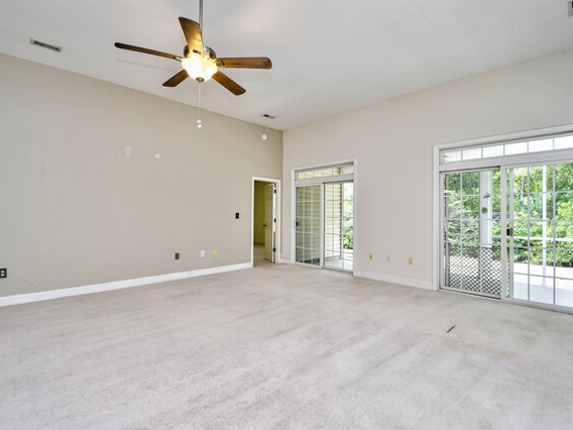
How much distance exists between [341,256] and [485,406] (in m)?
4.39

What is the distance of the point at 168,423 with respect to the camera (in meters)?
1.74

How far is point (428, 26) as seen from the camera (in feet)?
10.5

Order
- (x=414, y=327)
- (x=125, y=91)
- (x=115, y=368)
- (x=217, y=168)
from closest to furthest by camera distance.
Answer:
(x=115, y=368) → (x=414, y=327) → (x=125, y=91) → (x=217, y=168)

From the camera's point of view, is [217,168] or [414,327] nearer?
[414,327]

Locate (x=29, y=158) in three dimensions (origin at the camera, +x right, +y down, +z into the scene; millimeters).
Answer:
(-3496, -764, 4120)

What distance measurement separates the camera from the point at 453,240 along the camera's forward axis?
180 inches

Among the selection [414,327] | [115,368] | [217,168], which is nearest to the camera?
[115,368]

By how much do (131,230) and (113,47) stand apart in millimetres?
2679

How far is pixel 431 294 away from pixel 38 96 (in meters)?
6.31

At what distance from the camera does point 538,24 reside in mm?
3130

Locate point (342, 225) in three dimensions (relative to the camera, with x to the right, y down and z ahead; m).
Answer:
(1.18, 0.22, 6.17)

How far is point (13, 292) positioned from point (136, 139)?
2731 mm

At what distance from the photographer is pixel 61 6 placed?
300cm

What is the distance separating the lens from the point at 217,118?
6080 millimetres

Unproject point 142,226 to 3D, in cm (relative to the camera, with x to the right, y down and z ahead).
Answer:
(-244, 20, 509)

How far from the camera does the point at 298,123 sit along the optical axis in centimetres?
671

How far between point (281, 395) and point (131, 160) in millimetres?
4453

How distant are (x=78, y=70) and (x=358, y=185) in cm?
486

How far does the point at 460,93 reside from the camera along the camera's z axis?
442 cm

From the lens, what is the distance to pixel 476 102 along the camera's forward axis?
4267 mm

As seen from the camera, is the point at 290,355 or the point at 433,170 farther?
the point at 433,170
